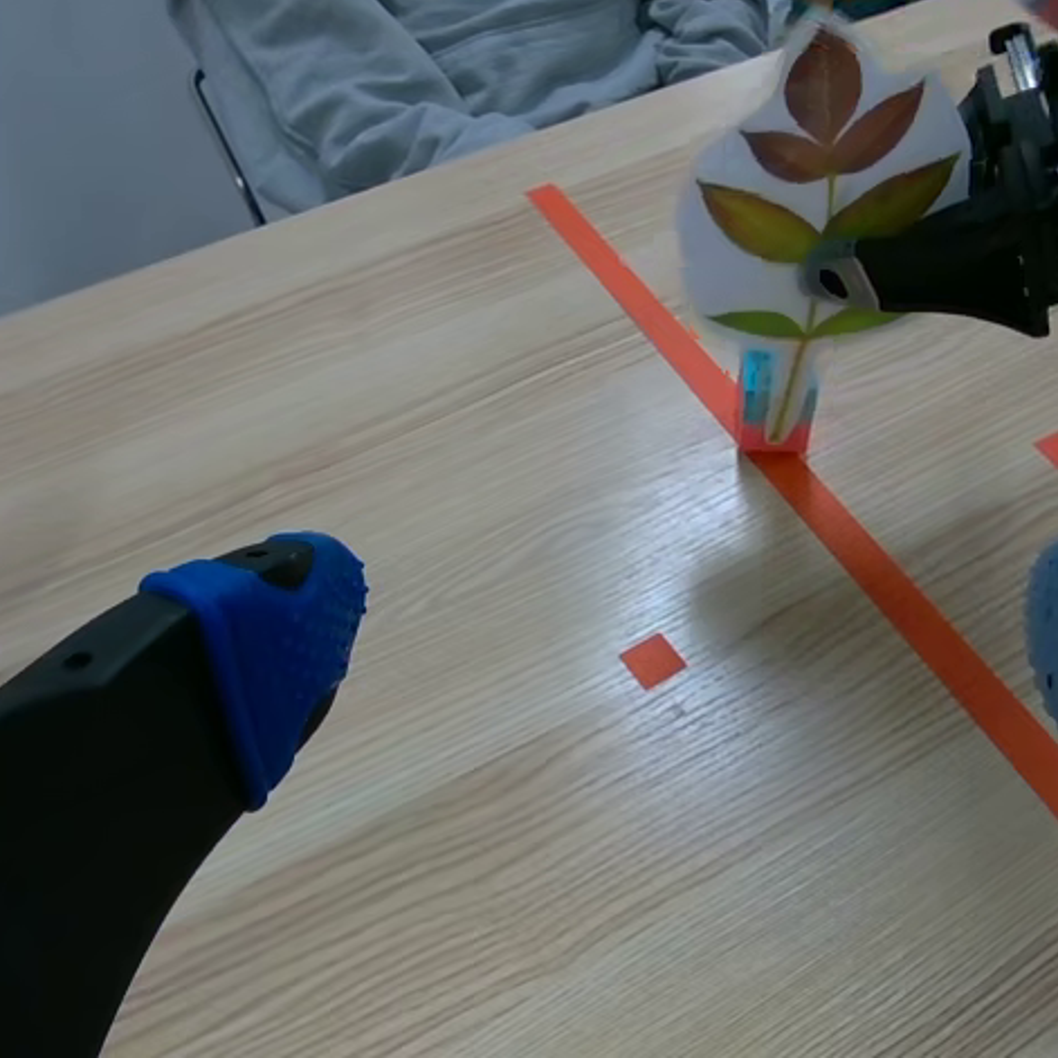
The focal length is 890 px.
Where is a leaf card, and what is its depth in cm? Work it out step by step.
Position in the image: (821, 205)
Opposite edges: (721, 335), (919, 73)
Size in the image = sqrt((919 - 721)^2 + (335 - 73)^2) = 328 px
Real size: about 10.7 cm
Depth = focal length * real size / size in the image = 890 * 10.7 / 328 = 29.0 cm
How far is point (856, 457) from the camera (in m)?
0.411
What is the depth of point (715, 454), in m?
0.416
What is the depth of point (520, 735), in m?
0.339
